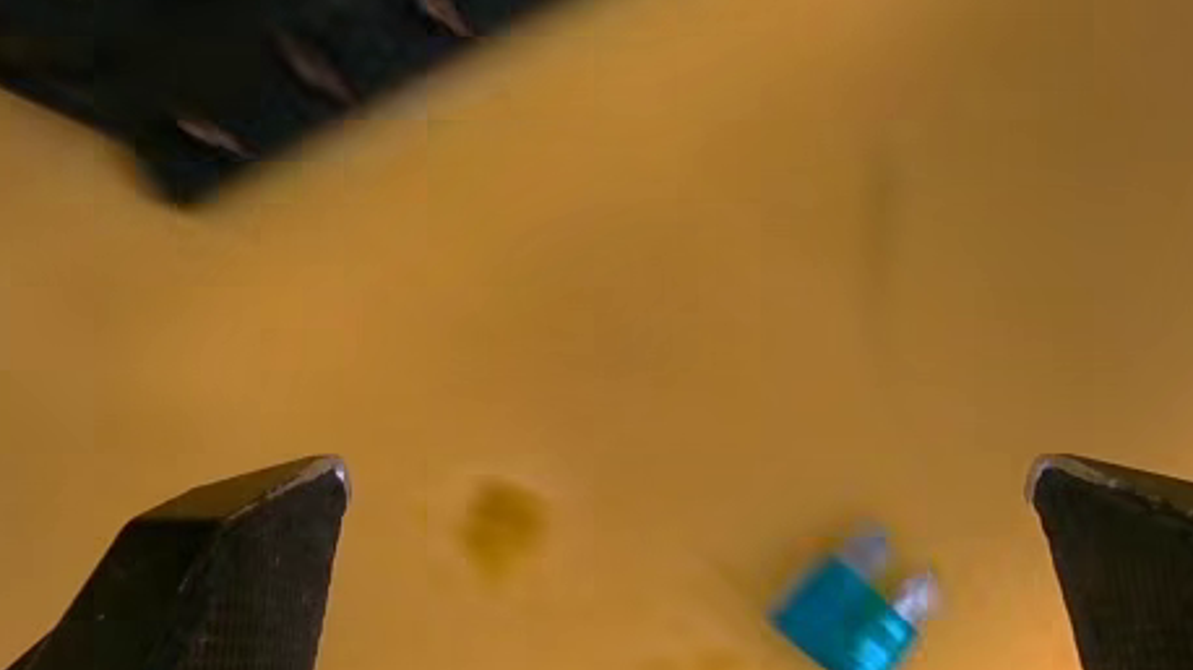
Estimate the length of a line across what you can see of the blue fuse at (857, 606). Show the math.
True size ≈ 1.8 cm
Edges: (812, 567), (911, 651)
Apparent size = sqrt((911 - 812)^2 + (651 - 567)^2) = 130 px
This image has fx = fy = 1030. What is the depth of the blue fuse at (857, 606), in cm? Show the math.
Distance from the camera = focal length * true size / apparent size = 1030 * 1.8 / 130 = 14.3 cm
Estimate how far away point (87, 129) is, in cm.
11.6
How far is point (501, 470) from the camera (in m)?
0.129
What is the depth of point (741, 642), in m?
0.136
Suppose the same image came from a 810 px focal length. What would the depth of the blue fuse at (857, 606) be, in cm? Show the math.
Distance from the camera = focal length * true size / apparent size = 810 * 1.8 / 130 = 11.2 cm
